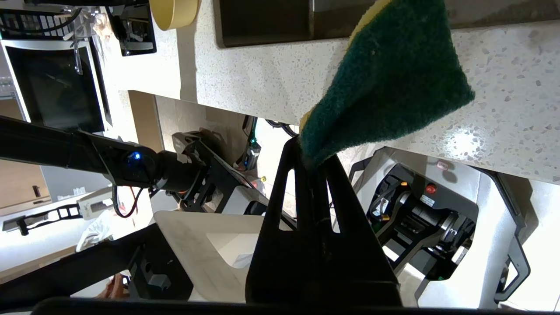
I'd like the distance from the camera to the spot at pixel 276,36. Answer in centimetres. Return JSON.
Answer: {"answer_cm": 54.7}
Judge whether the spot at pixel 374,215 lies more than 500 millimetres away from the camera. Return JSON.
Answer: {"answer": true}
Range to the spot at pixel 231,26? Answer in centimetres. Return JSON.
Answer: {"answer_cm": 48.8}
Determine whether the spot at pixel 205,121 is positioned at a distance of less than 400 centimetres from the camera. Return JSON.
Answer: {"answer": true}
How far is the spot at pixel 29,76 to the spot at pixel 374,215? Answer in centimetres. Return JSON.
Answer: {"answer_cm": 140.9}
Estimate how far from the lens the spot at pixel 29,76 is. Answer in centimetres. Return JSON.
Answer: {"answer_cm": 105.9}
